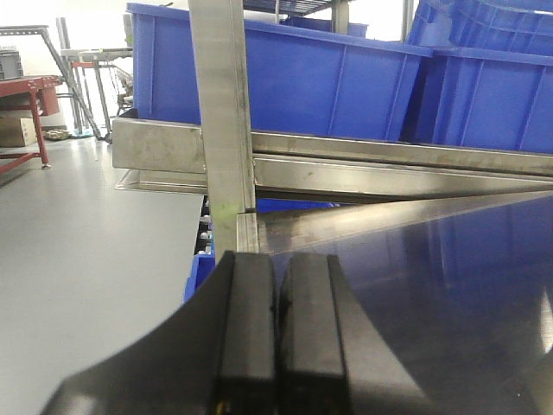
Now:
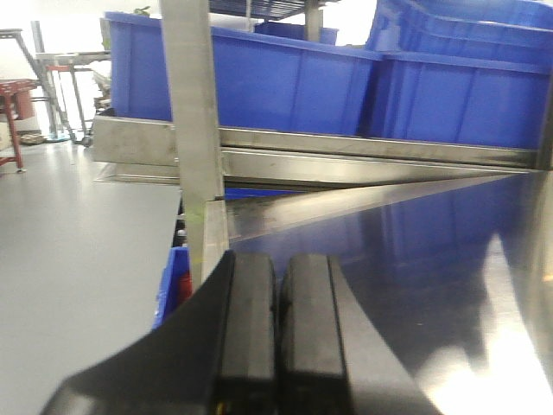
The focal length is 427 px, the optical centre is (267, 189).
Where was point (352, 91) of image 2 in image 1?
[397, 91]
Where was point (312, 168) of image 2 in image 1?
[354, 178]
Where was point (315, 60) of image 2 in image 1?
[358, 56]
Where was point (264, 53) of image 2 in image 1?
[302, 48]
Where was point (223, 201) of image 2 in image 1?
[254, 214]
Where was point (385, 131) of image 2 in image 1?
[436, 137]
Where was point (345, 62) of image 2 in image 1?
[390, 59]
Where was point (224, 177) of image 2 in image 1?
[256, 187]
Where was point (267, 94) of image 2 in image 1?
[303, 94]
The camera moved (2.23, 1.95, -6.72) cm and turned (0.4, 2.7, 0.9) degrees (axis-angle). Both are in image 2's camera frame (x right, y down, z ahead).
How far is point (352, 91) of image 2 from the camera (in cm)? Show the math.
Same point in image 1: (397, 91)
Lens distortion: small
Without the rotation = (397, 91) rotated by (-0.4, -2.7, -0.9) degrees = (374, 94)
Shift in x = 374 - 352 = 22 px
Pixels from centre = 374 - 267 = 107 px
Depth = (focal length × move right - pixels from centre × move ahead) / shift = (427 × 2.23 - 107 × (-6.72)) / 22 = (952.21 - (-719.04)) / 22 = 1671.25 / 22 = 76.0 cm
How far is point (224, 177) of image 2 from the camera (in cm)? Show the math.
Same point in image 1: (256, 187)
Lens distortion: small
Without the rotation = (256, 187) rotated by (-0.4, -2.7, -0.9) degrees = (236, 190)
Shift in y = 190 - 177 = 13 px
Pixels from centre = 190 - 189 = 1 px
Depth = (focal length × move down - pixels from centre × move ahead) / shift = (427 × 1.95 - 1 × (-6.72)) / 13 = (832.65 - (-6.72)) / 13 = 839.37 / 13 = 64.6 cm
